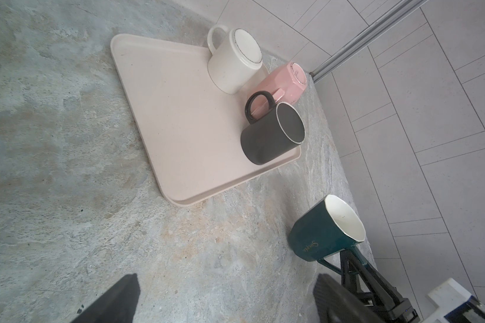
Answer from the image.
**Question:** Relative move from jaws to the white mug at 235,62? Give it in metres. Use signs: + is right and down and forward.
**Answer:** [0.013, -0.088, 0.340]

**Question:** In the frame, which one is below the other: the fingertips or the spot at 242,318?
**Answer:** the spot at 242,318

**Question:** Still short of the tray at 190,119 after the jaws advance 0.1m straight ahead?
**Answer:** yep

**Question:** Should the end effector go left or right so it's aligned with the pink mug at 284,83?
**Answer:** right

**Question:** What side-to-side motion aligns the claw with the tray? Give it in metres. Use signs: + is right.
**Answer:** -0.066

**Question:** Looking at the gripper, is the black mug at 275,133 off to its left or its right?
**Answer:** right

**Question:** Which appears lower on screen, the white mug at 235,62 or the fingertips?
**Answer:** the fingertips

